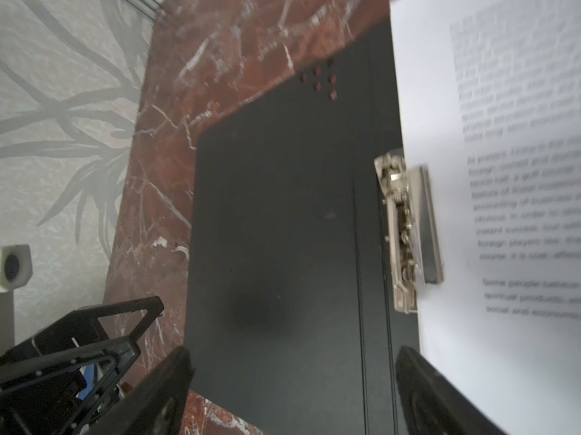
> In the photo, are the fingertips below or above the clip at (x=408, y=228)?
below
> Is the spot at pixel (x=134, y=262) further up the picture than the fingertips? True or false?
true
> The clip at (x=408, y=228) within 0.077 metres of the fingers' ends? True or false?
false
